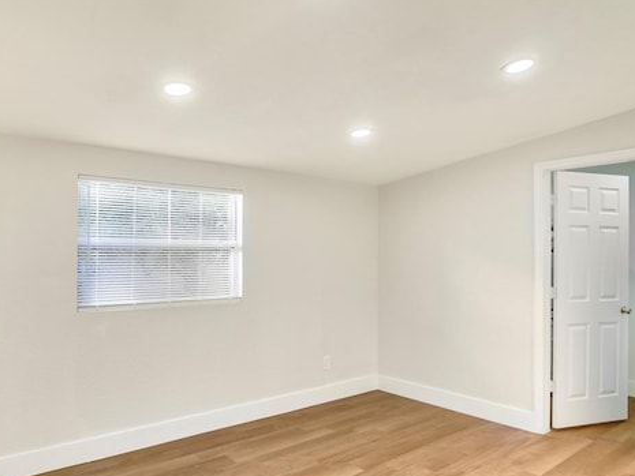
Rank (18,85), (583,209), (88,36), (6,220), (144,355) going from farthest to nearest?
(583,209), (144,355), (6,220), (18,85), (88,36)

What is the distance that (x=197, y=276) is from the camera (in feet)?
12.0

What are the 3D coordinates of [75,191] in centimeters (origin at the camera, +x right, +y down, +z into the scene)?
(-167, -32, 302)

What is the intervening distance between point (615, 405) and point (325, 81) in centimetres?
379

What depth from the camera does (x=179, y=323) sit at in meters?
3.51

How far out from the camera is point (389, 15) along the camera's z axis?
6.28ft

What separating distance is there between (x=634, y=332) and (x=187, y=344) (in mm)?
4563

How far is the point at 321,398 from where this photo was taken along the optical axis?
4455 millimetres

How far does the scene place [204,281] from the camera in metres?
3.70

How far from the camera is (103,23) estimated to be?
1.73m

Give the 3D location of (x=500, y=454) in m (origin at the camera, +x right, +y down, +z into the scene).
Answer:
(1.31, 1.57, 3.34)

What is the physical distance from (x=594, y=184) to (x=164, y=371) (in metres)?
3.88

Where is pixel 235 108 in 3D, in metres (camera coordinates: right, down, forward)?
(-0.50, -0.78, 2.69)

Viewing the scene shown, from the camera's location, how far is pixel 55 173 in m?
2.94

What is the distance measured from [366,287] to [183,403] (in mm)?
2292

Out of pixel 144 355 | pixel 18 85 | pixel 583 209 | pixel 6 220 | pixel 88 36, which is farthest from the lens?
pixel 583 209

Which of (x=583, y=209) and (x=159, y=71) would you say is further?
(x=583, y=209)

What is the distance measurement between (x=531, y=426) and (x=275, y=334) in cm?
227

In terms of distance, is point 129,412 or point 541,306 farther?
point 541,306

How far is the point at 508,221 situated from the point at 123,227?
3.18 metres

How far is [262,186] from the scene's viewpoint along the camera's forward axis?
4.07 m

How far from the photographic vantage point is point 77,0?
5.17ft
